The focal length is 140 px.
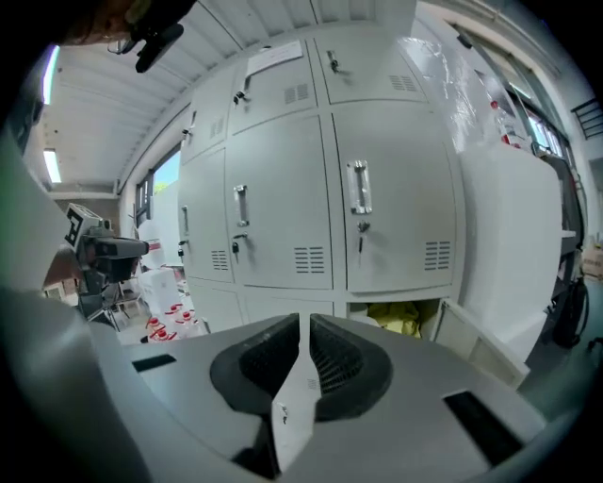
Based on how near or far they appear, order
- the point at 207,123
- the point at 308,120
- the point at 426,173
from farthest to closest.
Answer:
the point at 207,123 → the point at 308,120 → the point at 426,173

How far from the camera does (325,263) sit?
0.33m

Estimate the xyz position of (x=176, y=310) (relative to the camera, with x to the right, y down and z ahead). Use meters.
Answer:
(-1.239, 0.671, 1.048)

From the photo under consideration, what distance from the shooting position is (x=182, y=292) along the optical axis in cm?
152.1

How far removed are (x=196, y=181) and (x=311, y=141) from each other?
1.403ft

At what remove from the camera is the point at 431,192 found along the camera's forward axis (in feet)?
0.81

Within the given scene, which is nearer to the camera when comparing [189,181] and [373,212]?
[373,212]

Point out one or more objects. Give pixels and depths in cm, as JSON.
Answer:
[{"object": "open bottom locker", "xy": [399, 298], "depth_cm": 28.9}]

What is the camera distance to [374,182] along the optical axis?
0.913 ft

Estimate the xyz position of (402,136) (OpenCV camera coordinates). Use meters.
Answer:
(0.233, -0.248, 0.246)

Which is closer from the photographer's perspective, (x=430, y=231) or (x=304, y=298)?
(x=430, y=231)

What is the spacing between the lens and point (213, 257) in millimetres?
431

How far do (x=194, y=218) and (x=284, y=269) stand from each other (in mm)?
390

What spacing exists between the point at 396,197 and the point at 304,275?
0.914ft

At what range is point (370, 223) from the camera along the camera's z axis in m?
0.29

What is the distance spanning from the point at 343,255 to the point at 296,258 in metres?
0.11

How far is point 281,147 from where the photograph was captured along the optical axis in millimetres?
328

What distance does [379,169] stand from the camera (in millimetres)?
272
